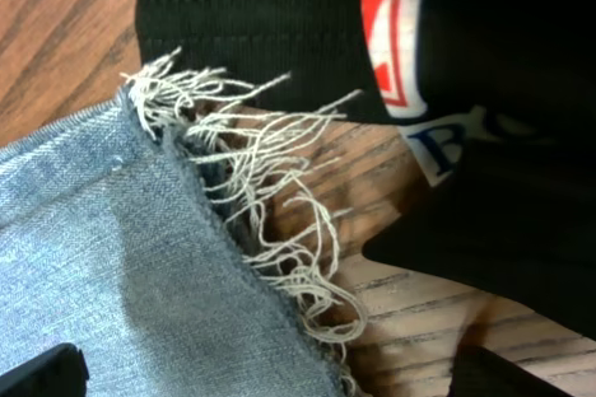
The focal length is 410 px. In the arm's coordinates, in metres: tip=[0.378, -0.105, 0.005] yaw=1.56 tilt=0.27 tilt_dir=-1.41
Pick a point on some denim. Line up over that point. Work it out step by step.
Denim: pixel (64, 244)
Going straight down, the gripper lands at: (280, 333)
Gap right in the picture ≈ -0.062 m
Gap up in the picture ≈ 0.016 m
Picture right, in the arm's axes = (cos(yaw), sin(yaw)) = (cos(1.56), sin(1.56)) = (0.011, 1.000)
Picture up, in the arm's axes = (-sin(yaw), cos(yaw)) = (-1.000, 0.011)
Move = gap right × picture right + gap up × picture up = -0.062 × (0.011, 1.000) + 0.016 × (-1.000, 0.011) = (-0.017, -0.062) m
Goal = tip + move = (0.378, -0.105) + (-0.017, -0.062) = (0.361, -0.167) m
Length of the move = √((-0.017)² + (-0.062)²) = 0.064 m
Lined up already (within 0.02 m)? 0.064 ≥ 0.02, so no
